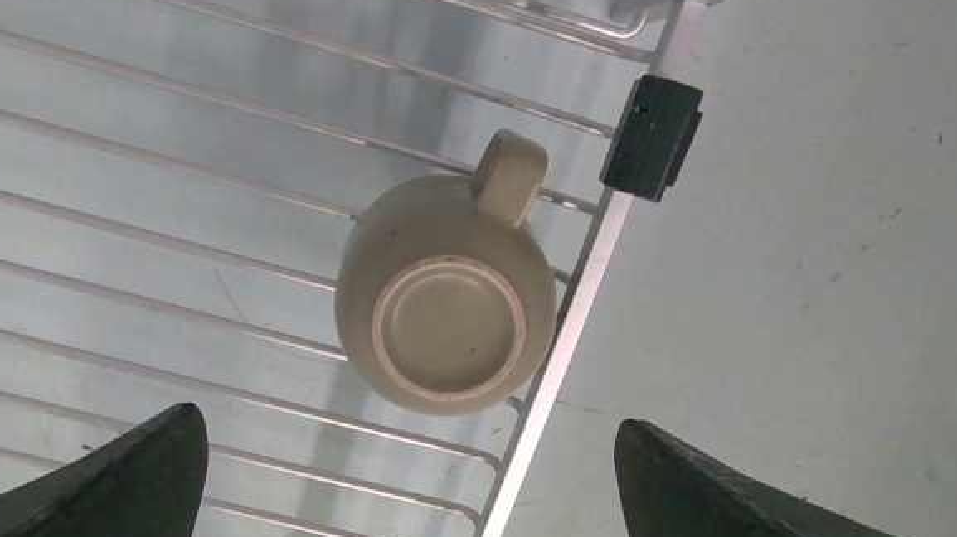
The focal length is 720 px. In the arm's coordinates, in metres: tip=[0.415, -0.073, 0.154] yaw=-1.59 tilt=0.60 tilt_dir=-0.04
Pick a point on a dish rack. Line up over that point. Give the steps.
Dish rack: pixel (57, 148)
Going straight down, the gripper lands at: (406, 372)
Offset right in the picture ≈ -0.130 m
Offset up in the picture ≈ 0.058 m
Picture right, in the arm's axes = (cos(yaw), sin(yaw)) = (cos(-1.59), sin(-1.59)) = (-0.019, -1.000)
Picture up, in the arm's axes = (-sin(yaw), cos(yaw)) = (1.000, -0.019)
Move = offset right * picture right + offset up * picture up = -0.130 * (-0.019, -1.000) + 0.058 * (1.000, -0.019) = (0.060, 0.129) m
Target = tip + move = (0.415, -0.073) + (0.060, 0.129) = (0.475, 0.056) m
Length of the move = sqrt(0.060^2 + 0.129^2) = 0.142 m
Lined up already (within 0.02 m)? 0.142 >= 0.02, so no
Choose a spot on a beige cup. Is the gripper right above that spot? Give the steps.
Beige cup: pixel (448, 297)
Going straight down, the gripper lands at: (406, 372)
Offset right in the picture ≈ 0.012 m
Offset up in the picture ≈ 0.020 m
Picture right, in the arm's axes = (cos(yaw), sin(yaw)) = (cos(-1.59), sin(-1.59)) = (-0.019, -1.000)
Picture up, in the arm's axes = (-sin(yaw), cos(yaw)) = (1.000, -0.019)
Move = offset right * picture right + offset up * picture up = 0.012 * (-0.019, -1.000) + 0.020 * (1.000, -0.019) = (0.020, -0.012) m
Target = tip + move = (0.415, -0.073) + (0.020, -0.012) = (0.435, -0.085) m
Length of the move = sqrt(0.020^2 + (-0.012)^2) = 0.023 m
Lined up (within 0.02 m)? 0.023 >= 0.02, so no
